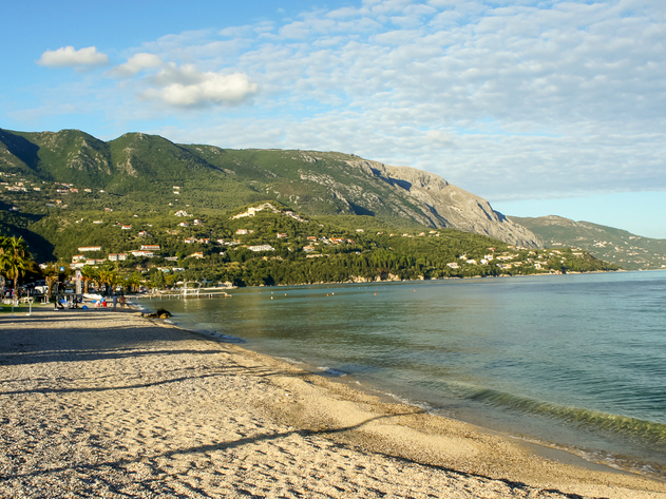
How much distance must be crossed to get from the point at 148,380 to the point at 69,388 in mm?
2486

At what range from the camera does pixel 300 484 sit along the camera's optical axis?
21.9 ft

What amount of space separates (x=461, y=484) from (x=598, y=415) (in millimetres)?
7608

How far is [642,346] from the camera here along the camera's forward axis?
24930 mm

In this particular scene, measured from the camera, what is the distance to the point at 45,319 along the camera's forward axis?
119 ft

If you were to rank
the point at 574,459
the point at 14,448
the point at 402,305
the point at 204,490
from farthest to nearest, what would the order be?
1. the point at 402,305
2. the point at 574,459
3. the point at 14,448
4. the point at 204,490

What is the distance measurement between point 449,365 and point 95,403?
13895 millimetres

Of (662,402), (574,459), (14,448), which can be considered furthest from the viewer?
(662,402)

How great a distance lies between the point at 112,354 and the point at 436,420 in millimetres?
14006

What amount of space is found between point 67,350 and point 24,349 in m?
1.49

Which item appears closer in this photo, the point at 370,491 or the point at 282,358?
the point at 370,491

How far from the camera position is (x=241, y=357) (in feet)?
71.2

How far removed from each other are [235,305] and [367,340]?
49313 mm

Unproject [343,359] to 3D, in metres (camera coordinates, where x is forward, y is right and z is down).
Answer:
(22.54, 0.49, 5.13)

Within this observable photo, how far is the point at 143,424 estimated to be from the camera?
965 centimetres

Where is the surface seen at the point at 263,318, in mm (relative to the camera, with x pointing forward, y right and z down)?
(48822, -7016, 6958)

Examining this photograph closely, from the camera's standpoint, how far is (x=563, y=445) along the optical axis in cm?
1035

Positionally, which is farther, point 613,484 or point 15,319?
point 15,319

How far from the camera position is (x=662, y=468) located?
9.01 meters

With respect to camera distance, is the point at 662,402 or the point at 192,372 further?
the point at 192,372

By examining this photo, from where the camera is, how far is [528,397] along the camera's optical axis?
14787 millimetres

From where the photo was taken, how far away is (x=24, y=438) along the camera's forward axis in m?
7.98

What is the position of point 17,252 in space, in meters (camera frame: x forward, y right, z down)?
(59.04, -38.40, 0.44)
